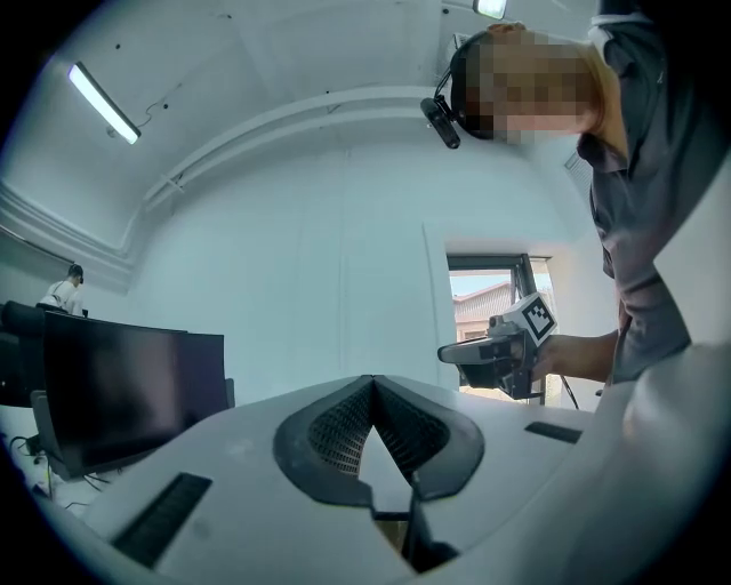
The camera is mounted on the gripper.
How far does the camera sit from the spot at pixel (321, 264) (inches)? Digits only.
Answer: 40.3
How far does the camera sit from the spot at pixel (296, 147) (inches)? Digits only.
Answer: 56.3
How far does the camera sit from the spot at pixel (281, 407) (inches)? Digits only.
Answer: 2.6
How far does the camera sit from the spot at pixel (406, 227) (inches)? Digits only.
Answer: 40.7
How far does the camera sit from the spot at pixel (375, 182) (inches)? Digits only.
Answer: 45.8
How far does the camera sit from the spot at pixel (455, 382) (inches)? Digits only.
Answer: 30.5
Looking at this photo, what's the depth of the spot at pixel (369, 271) (inches)? Digits only.
Answer: 38.6
Distance of the spot at pixel (406, 227) relative to the spot at pixel (375, 182) (inches)? Digits only.
Answer: 18.8
